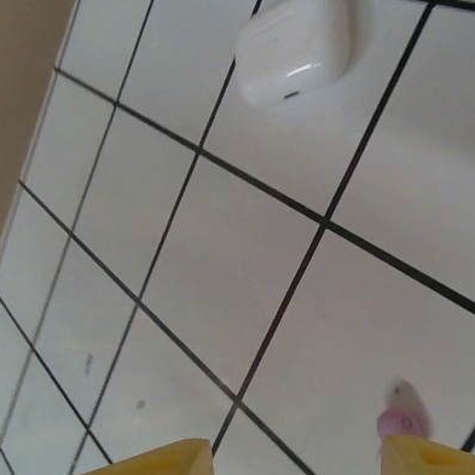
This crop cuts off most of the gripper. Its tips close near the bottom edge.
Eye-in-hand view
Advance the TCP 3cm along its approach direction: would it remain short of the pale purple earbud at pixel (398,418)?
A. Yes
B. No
A.

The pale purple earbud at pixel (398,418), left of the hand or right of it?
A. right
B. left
A.

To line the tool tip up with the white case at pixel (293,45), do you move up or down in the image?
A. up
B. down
A.

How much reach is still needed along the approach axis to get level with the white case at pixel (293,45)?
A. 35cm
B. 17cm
B.

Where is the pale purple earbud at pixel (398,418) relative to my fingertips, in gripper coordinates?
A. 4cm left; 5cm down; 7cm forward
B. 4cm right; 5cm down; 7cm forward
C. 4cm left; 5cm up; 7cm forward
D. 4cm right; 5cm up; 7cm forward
B.

